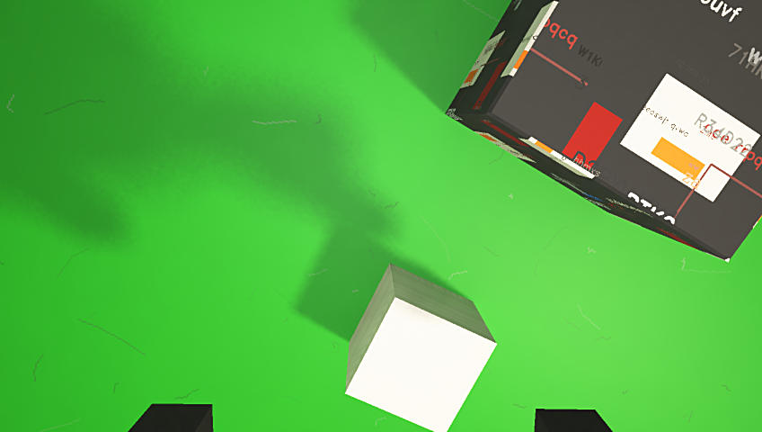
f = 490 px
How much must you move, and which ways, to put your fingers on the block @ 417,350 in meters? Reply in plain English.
You'd move 0.01 m to the right, 0.00 m up and 0.04 m forward.
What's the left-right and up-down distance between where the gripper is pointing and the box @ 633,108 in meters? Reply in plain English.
Approximately 0.06 m to the right and 0.07 m up.
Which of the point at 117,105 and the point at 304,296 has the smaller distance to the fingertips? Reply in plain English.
Pretty sure it's the point at 304,296.
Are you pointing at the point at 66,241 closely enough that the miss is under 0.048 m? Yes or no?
no
